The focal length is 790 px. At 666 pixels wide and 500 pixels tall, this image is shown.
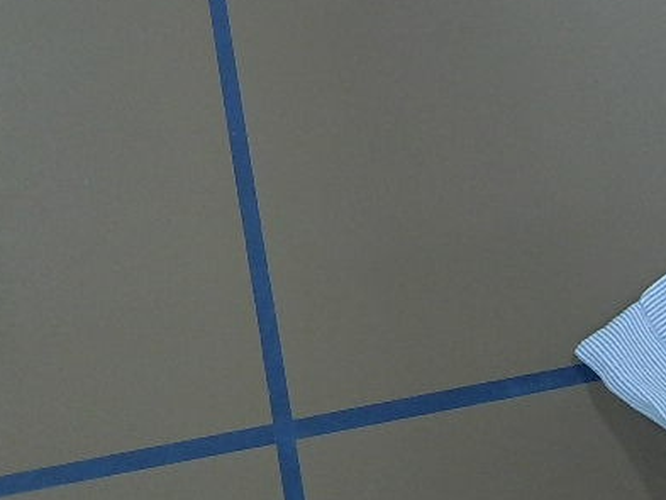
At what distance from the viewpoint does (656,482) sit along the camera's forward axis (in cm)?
38.8

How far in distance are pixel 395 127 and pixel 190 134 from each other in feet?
0.374

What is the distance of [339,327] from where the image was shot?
1.355 ft

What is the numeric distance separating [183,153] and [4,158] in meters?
0.100

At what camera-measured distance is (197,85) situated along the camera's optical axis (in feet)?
1.464

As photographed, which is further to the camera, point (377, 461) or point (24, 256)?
point (24, 256)

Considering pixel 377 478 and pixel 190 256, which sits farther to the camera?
pixel 190 256

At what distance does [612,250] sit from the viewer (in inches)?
16.28

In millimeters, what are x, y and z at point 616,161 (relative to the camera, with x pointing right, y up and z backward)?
(155, 48, -423)

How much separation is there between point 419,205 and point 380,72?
0.081 meters

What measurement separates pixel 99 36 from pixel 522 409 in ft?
1.028

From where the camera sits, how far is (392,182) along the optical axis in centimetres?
42.8

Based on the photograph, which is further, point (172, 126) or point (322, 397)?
point (172, 126)

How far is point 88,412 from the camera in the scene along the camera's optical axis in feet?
1.350

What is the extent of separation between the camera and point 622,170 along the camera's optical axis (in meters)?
0.422

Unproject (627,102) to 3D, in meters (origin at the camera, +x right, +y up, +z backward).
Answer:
(0.164, 0.082, -0.430)

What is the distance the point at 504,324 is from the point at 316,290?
10.0cm

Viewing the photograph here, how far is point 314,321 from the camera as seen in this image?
1.360 feet

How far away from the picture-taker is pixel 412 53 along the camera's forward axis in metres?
0.443

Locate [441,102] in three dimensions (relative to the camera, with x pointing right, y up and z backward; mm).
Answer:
(61, 83, -436)

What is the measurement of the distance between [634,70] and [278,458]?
0.940 ft
